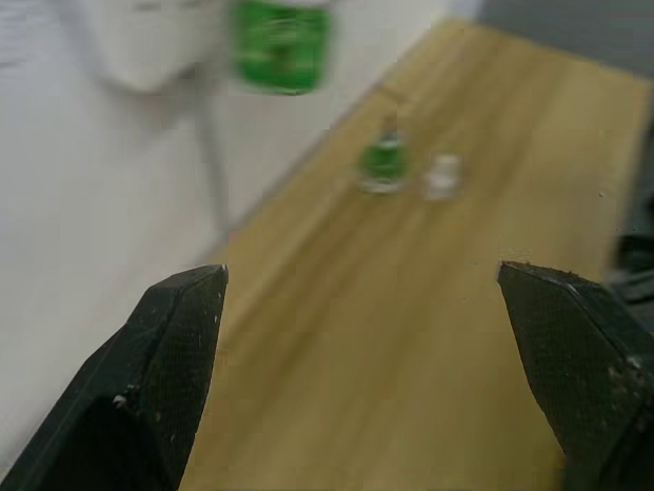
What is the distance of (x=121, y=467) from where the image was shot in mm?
61

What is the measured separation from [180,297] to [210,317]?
0.014m

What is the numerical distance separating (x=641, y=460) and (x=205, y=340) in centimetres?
7.6

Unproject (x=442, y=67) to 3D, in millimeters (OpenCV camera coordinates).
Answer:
(155, -238, 561)

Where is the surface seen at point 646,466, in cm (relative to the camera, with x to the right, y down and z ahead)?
(4.6, 3.2, 6.0)

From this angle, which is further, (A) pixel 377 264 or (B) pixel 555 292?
(A) pixel 377 264

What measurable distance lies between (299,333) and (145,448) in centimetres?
28.4

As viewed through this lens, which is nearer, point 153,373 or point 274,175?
point 153,373

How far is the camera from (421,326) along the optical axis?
0.345 m

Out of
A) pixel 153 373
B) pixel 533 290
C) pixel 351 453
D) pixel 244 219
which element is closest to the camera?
pixel 153 373

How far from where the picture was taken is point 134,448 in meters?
0.062

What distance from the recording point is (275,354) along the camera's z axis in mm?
334

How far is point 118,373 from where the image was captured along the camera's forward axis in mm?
61

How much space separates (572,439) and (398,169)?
1.246 feet

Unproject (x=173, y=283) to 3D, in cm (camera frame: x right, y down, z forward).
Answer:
(-3.0, 0.7, 8.1)

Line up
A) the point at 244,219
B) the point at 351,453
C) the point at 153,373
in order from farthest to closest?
the point at 244,219
the point at 351,453
the point at 153,373

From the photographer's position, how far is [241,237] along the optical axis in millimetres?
397

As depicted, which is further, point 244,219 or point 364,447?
point 244,219

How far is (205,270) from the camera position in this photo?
0.095 meters

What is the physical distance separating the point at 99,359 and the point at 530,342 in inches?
3.22

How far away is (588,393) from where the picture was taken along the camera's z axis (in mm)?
70

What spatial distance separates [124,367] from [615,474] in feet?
0.252

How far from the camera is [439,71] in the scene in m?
0.555
